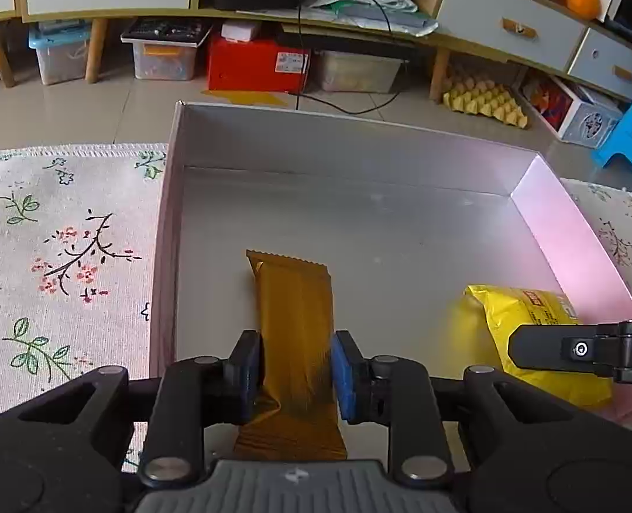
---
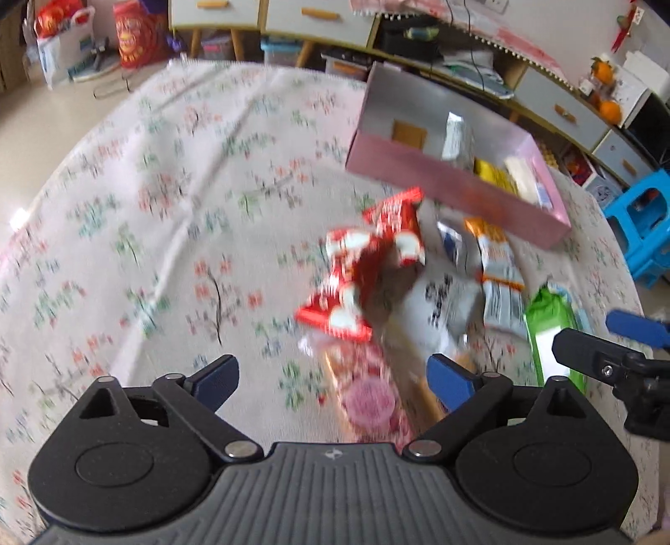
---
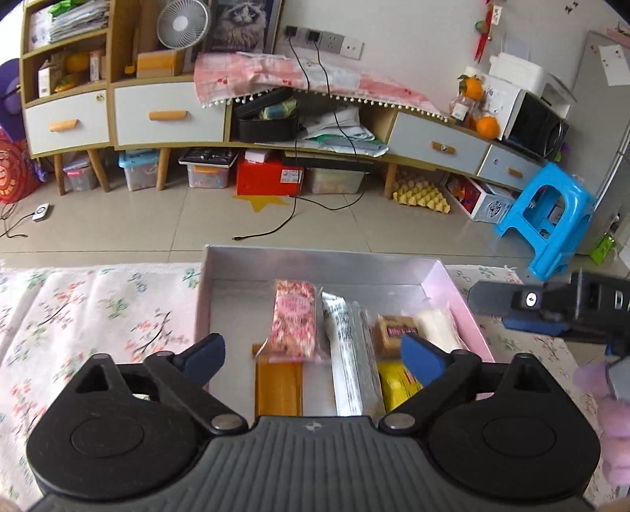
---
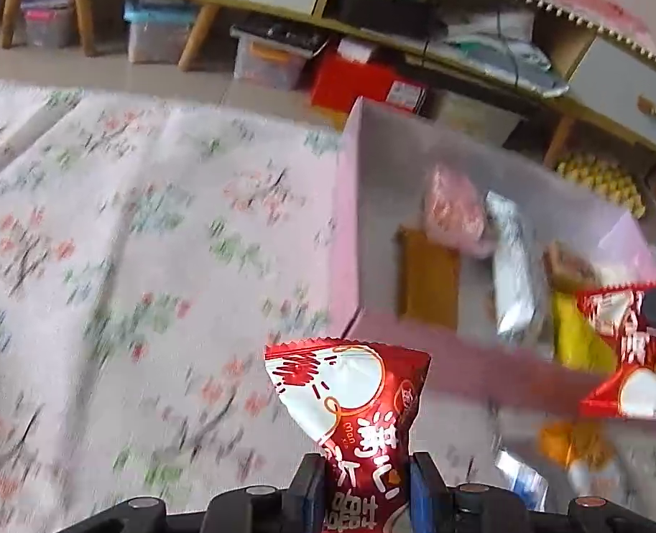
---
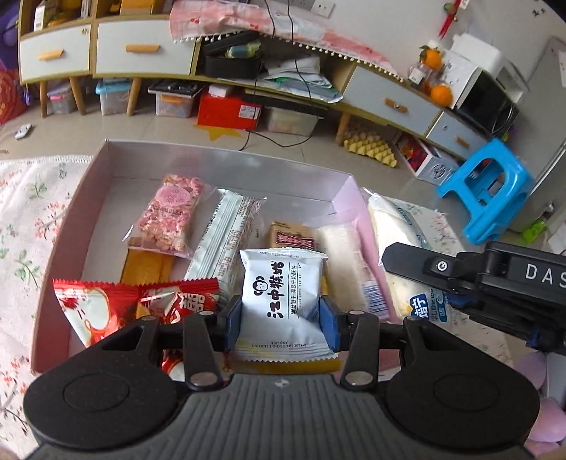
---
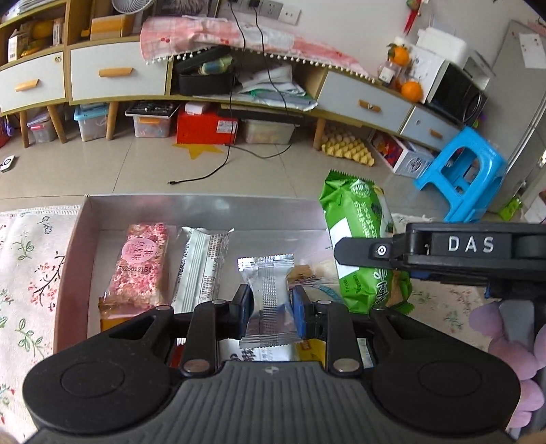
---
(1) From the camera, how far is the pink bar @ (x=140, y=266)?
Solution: 13.9 centimeters.
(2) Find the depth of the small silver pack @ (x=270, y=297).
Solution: 12.6 centimeters.
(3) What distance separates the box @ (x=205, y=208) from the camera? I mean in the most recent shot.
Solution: 17.2 centimeters.
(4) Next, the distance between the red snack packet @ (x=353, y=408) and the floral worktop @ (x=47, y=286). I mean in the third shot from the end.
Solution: 15.0 centimeters.
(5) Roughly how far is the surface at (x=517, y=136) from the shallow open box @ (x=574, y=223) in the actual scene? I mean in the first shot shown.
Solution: 84.6 centimeters.
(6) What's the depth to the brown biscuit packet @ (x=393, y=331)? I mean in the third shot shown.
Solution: 20.2 centimeters.
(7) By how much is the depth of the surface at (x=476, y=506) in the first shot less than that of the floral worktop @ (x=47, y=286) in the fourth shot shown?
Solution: 15.3 centimeters.
